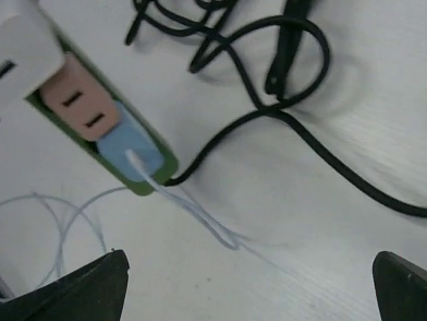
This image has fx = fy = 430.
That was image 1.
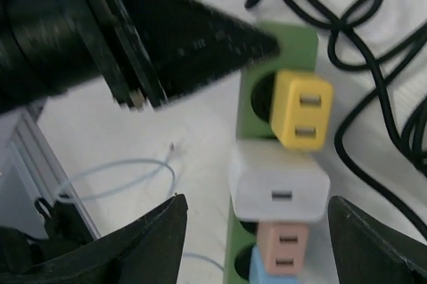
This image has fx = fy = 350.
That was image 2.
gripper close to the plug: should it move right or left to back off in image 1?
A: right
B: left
A
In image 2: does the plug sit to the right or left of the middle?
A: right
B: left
A
